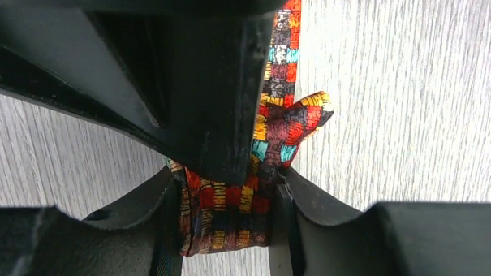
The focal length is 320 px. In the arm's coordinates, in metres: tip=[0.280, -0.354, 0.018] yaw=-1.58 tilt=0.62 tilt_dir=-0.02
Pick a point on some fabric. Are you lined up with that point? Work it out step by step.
Fabric: at (224, 217)
Spot straight below the gripper: (229, 153)
Offset right in the image ~ -0.002 m
Offset up in the image ~ -0.009 m
Image right, in the arm's axes = (cos(yaw), sin(yaw)) = (cos(-1.58), sin(-1.58)) = (-0.009, -1.000)
Image up, in the arm's axes = (-sin(yaw), cos(yaw)) = (1.000, -0.009)
Move = offset right * image right + offset up * image up = -0.002 * (-0.009, -1.000) + (-0.009) * (1.000, -0.009) = (-0.009, 0.002) m
New position = tip + move = (0.280, -0.354) + (-0.009, 0.002) = (0.271, -0.352) m
Distance to move = sqrt((-0.009)**2 + 0.002**2) = 0.009 m
Lined up (within 0.02 m)? 0.009 < 0.02, so yes
